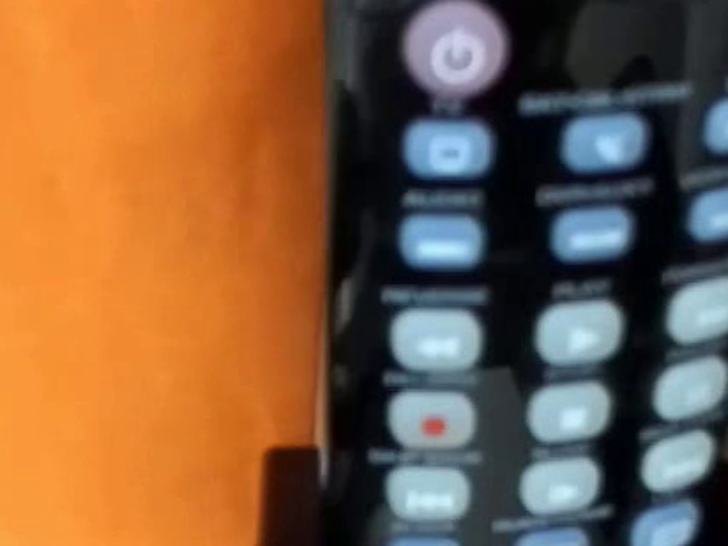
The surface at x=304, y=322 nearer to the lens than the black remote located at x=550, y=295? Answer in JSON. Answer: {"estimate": false}
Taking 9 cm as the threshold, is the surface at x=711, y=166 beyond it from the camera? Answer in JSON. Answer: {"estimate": true}
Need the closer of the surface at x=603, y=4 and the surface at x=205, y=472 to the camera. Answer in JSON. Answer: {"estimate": "surface at x=603, y=4"}
